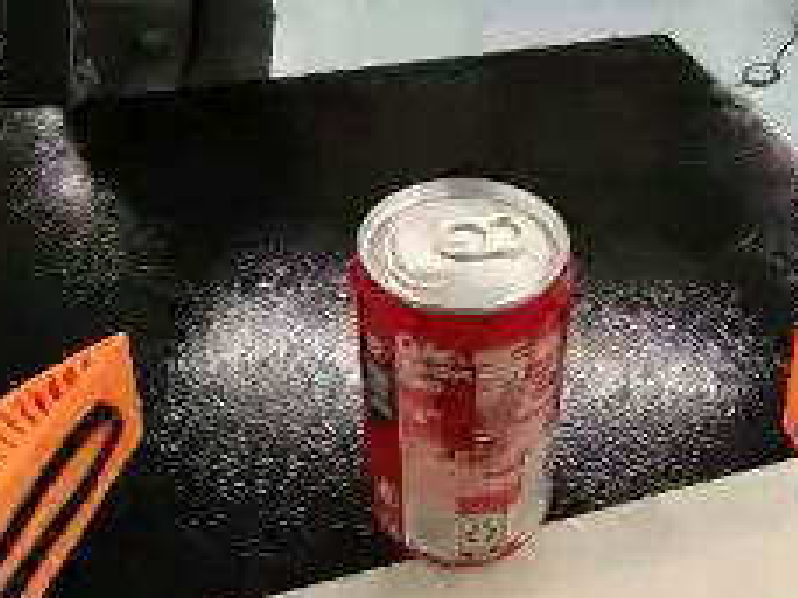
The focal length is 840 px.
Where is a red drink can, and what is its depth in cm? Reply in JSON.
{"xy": [460, 386], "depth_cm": 20.9}
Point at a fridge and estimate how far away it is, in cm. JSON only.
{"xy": [288, 176], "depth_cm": 43.4}
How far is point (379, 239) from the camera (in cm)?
21.9
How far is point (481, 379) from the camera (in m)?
0.209
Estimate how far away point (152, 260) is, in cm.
37.5
